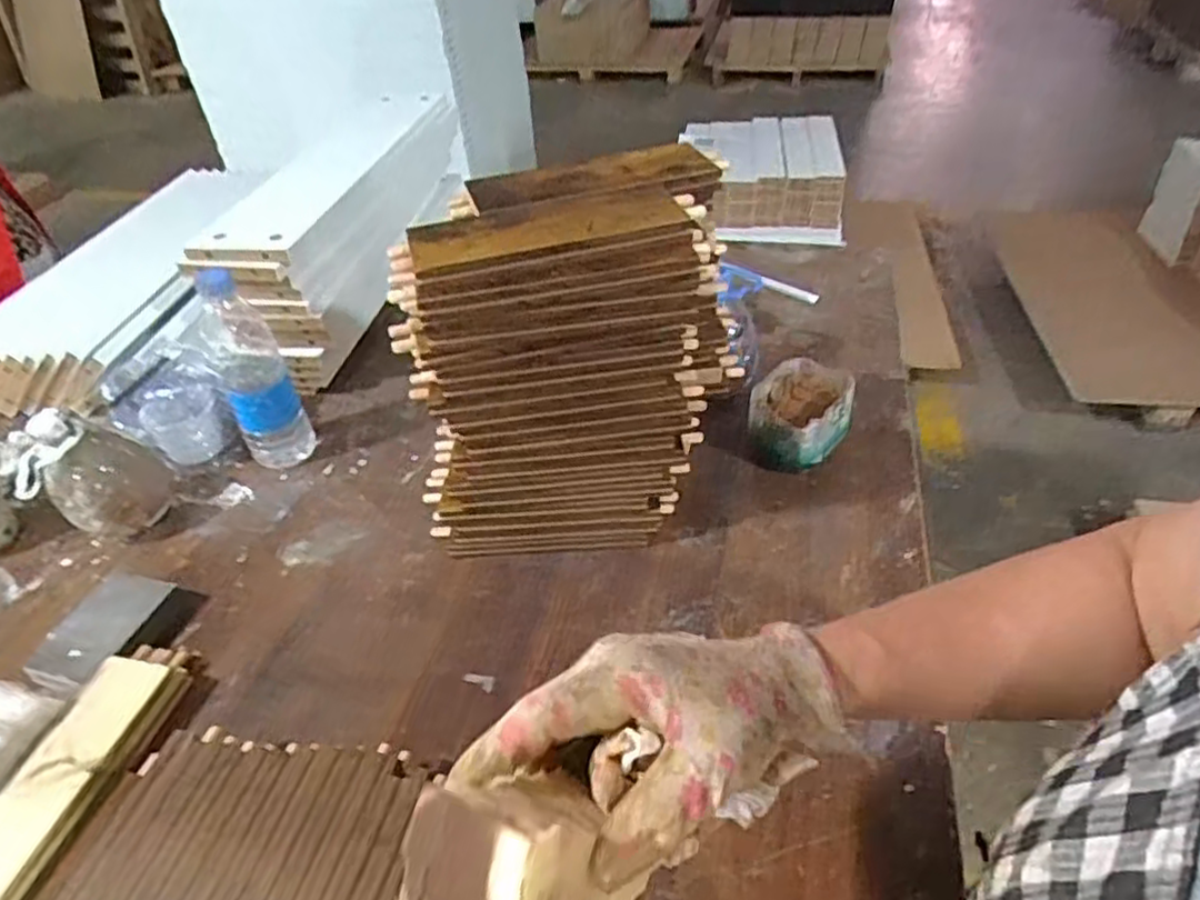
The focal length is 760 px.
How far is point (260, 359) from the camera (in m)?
0.718
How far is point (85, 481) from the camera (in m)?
0.655
